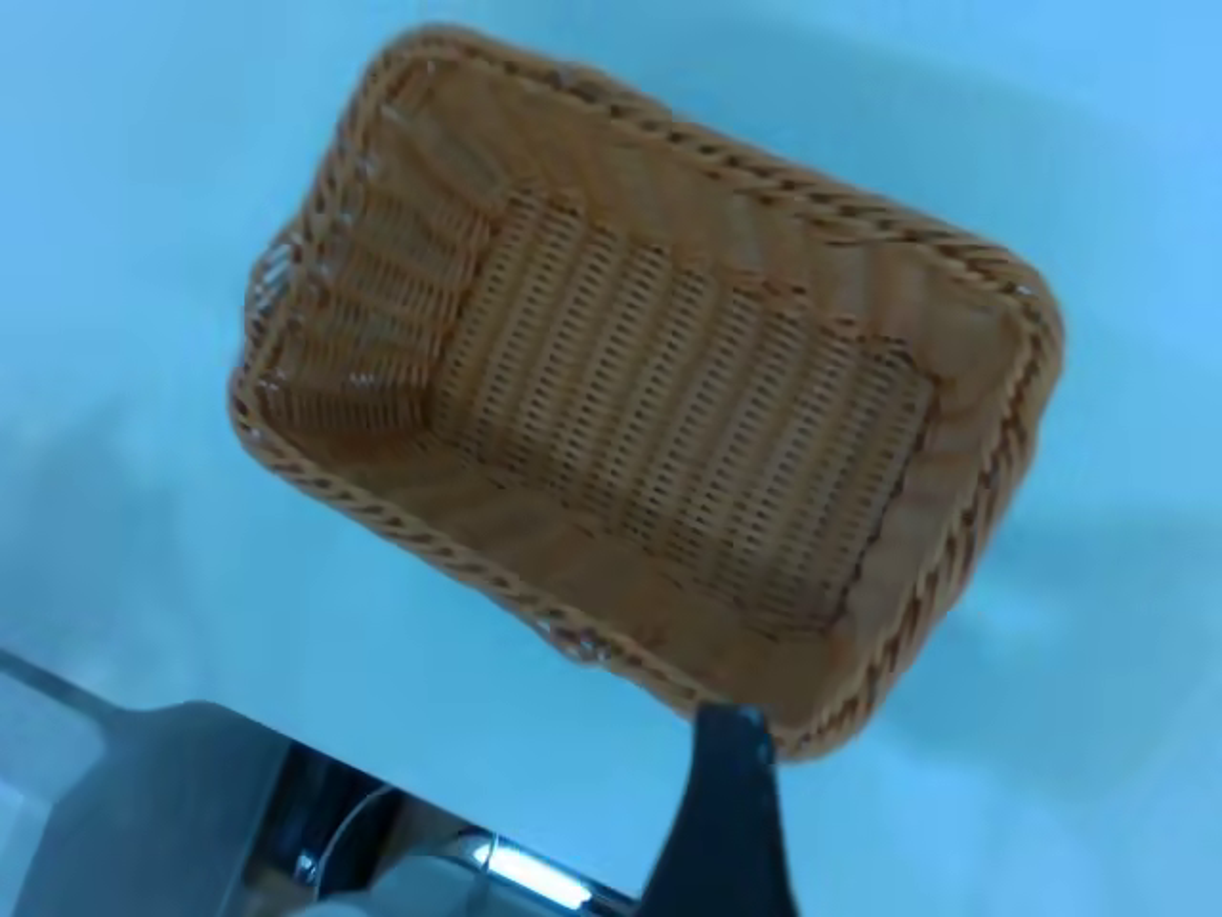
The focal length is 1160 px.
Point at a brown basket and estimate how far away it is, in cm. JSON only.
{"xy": [667, 383], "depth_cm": 56.7}
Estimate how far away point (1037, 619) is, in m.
0.52
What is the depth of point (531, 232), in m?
0.59
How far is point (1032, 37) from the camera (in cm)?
53.4
